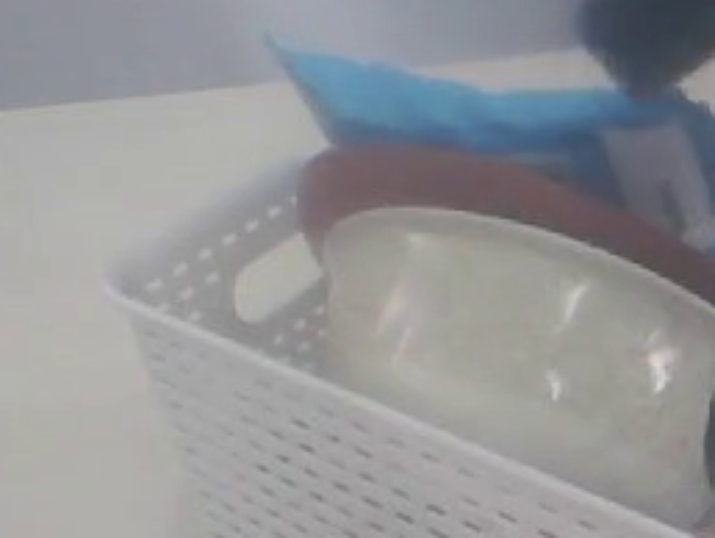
Query: ok so the surface at column 195, row 70 and the surface at column 611, row 467, which one is further away from the camera in this shot
Result: the surface at column 195, row 70
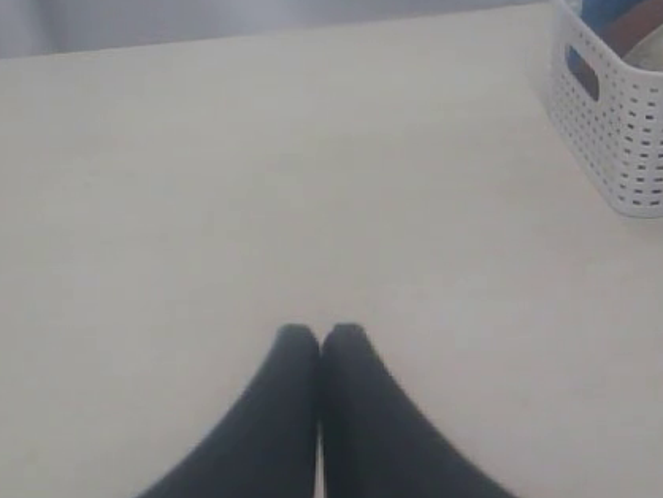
Query: ok so the surface at column 506, row 346 and the surface at column 318, row 78, which one is further away from the camera in this shot
Result: the surface at column 318, row 78
